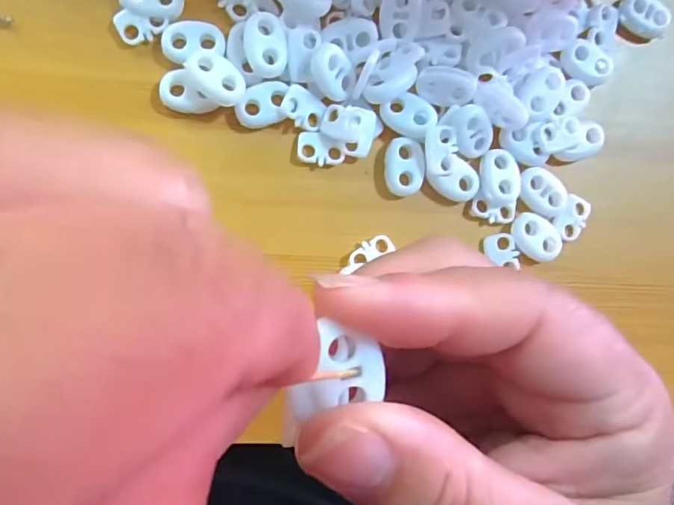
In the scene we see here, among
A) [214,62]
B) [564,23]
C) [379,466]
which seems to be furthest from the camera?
[564,23]

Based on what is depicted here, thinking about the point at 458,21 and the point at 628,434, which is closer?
the point at 628,434

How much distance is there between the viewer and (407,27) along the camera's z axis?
19.8 cm

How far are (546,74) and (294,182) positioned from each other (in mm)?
104

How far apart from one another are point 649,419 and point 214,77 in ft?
0.525

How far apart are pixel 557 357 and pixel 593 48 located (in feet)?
0.552

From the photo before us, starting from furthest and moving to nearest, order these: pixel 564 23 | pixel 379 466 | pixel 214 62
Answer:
pixel 564 23 > pixel 214 62 > pixel 379 466

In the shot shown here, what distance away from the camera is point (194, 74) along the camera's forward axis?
182 millimetres

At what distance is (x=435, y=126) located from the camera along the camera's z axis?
0.654 feet

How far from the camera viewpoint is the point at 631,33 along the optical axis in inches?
8.85

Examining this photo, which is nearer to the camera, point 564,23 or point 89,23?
point 89,23

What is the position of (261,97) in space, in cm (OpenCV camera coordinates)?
(-2.8, -5.7, 19.2)

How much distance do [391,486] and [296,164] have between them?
0.432ft

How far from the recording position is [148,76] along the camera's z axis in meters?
0.192

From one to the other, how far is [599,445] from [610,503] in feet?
0.046

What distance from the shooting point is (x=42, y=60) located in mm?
184

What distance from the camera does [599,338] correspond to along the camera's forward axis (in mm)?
104

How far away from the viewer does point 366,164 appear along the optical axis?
8.12 inches

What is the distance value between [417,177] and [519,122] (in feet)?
0.144

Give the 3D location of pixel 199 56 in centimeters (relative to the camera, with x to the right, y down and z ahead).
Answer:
(-4.8, -6.8, 18.1)

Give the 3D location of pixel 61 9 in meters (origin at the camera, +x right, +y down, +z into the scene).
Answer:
(-0.098, -0.087, 0.185)

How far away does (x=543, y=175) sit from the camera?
0.698 feet
